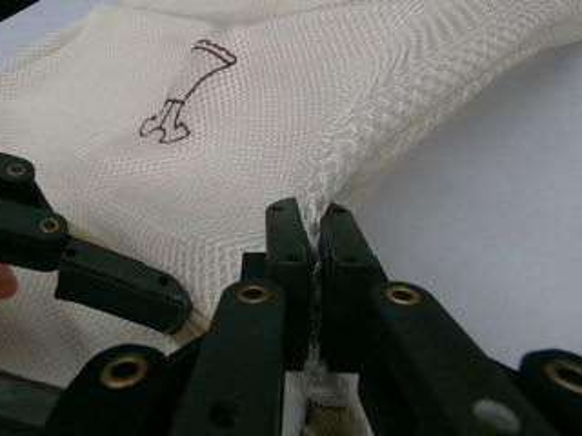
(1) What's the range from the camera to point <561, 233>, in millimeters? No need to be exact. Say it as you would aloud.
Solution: one hundred sixty-one millimetres
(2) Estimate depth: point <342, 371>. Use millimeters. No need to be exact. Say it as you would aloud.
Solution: eighty-two millimetres
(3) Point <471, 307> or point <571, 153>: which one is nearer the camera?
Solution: point <471, 307>
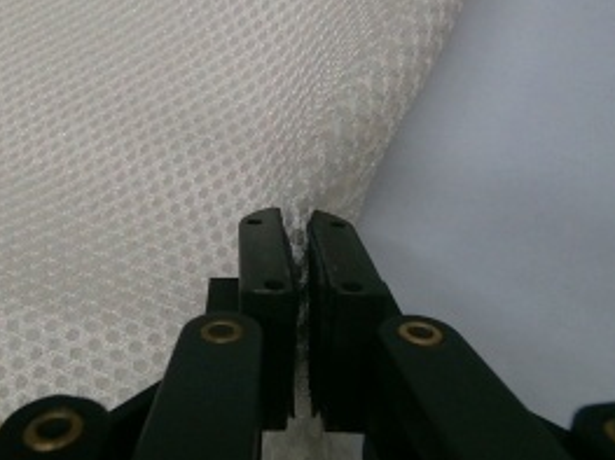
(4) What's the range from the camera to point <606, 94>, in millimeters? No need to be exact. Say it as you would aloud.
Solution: one hundred thirty-nine millimetres
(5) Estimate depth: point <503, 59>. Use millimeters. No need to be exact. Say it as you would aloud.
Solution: one hundred forty-three millimetres
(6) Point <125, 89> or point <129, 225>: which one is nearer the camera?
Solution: point <129, 225>
